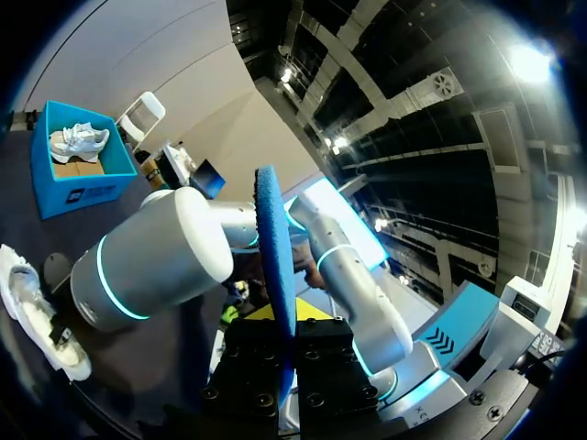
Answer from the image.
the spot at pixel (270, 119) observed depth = 7.1 ft.
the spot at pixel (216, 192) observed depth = 6.2 ft.
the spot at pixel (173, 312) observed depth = 1.7 ft.
